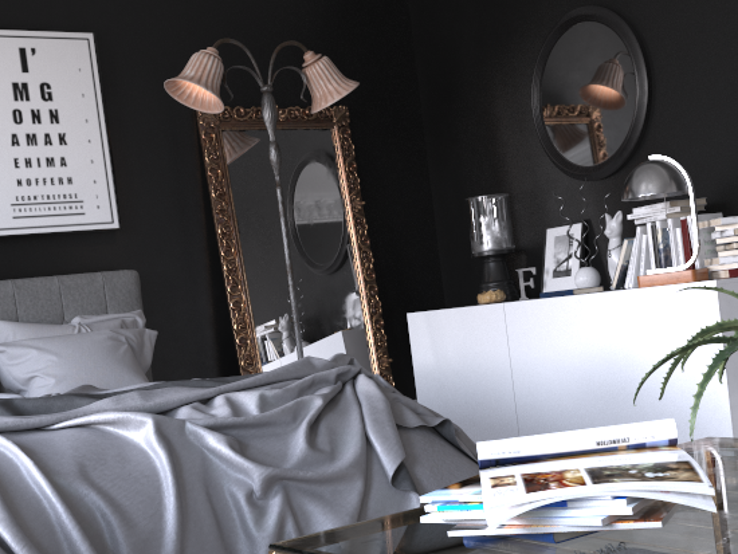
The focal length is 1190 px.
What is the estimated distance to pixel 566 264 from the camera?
6.60m

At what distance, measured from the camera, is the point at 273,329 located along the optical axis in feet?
22.8

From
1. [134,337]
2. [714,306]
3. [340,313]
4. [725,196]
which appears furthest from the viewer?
[340,313]

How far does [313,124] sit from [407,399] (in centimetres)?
323

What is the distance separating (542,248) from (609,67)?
3.79 ft

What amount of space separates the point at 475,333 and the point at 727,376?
1.77m

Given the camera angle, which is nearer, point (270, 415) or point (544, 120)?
point (270, 415)

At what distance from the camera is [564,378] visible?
581 cm

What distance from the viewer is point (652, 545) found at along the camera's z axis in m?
1.60

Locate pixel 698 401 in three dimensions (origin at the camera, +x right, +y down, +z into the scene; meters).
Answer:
(0.45, 0.17, 1.59)

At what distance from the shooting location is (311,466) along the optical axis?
3984mm

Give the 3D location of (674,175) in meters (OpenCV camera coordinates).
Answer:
(1.35, -0.45, 5.21)

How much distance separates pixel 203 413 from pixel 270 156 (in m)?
2.57

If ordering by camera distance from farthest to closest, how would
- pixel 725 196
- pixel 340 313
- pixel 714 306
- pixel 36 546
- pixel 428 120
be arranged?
pixel 428 120 → pixel 340 313 → pixel 725 196 → pixel 714 306 → pixel 36 546

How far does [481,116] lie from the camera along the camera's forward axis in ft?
23.9

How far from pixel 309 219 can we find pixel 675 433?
17.9 feet

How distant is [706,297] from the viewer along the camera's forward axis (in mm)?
4980

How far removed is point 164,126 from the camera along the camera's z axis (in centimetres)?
687

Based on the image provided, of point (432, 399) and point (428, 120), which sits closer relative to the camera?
point (432, 399)

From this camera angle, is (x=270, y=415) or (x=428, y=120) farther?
(x=428, y=120)

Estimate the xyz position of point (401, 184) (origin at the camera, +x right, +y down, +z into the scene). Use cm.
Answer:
(21, -59, 767)

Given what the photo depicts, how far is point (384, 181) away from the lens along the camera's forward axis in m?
7.60

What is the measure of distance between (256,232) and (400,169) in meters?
1.16
